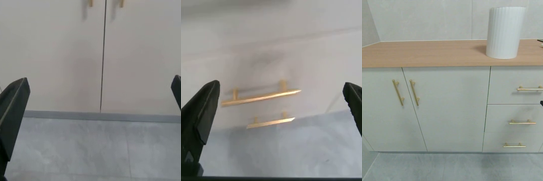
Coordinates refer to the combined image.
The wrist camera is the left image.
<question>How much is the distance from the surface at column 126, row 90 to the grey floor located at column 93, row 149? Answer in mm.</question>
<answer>Roughly 317mm.</answer>
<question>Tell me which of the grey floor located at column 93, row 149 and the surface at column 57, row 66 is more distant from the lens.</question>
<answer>I'd go with the grey floor located at column 93, row 149.</answer>
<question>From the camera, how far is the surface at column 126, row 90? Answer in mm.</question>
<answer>It's roughly 786mm from the lens.</answer>
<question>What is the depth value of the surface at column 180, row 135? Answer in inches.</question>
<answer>About 36.7in.</answer>
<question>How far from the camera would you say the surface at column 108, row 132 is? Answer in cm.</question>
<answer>Close to 94.7cm.</answer>
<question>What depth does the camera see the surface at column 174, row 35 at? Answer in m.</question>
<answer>The surface at column 174, row 35 sits about 0.615m away.</answer>
